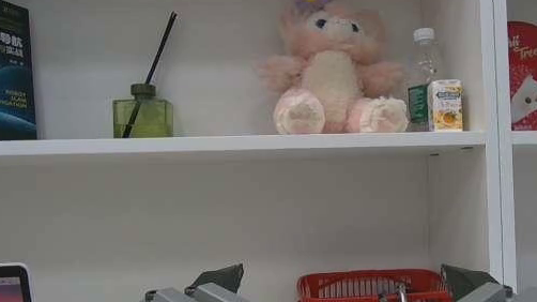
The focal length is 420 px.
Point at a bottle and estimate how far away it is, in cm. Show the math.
Pixel: (146, 115)
Endpoints: (113, 110), (171, 110)
Size in the image = 171 - 113 = 58 px
Physical size ≈ 9.6 cm
Depth = focal length × physical size / size in the image = 420 × 9.6 / 58 = 69.5 cm
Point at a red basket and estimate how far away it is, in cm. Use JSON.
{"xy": [321, 285], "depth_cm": 76.5}
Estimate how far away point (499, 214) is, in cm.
56.2
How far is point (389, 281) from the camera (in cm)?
77.7
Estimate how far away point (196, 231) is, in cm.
75.6
